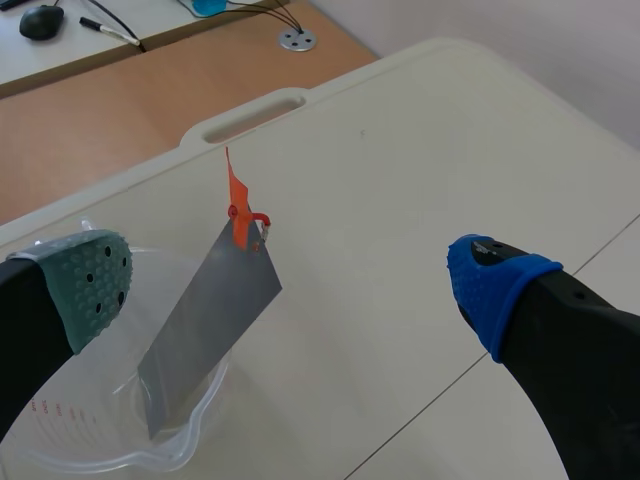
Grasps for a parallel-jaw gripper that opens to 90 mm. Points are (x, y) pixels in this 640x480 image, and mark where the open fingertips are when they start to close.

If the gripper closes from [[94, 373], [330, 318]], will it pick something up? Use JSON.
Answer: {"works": true}

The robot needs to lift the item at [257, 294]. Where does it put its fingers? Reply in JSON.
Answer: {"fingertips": [[92, 361], [278, 257]]}

